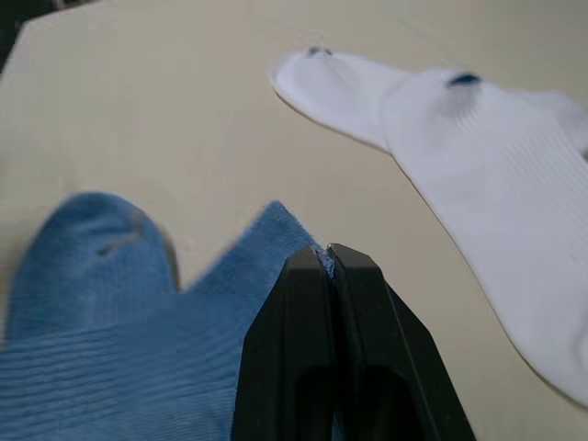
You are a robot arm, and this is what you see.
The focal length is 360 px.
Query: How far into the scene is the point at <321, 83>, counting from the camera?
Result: 26.2 centimetres
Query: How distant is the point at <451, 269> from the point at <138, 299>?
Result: 14.2 centimetres
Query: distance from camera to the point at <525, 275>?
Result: 15.3 centimetres
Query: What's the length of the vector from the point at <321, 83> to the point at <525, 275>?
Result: 18.3 centimetres
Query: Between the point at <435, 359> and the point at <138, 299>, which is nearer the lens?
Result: The point at <435, 359>
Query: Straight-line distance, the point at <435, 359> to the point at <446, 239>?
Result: 12.1 centimetres
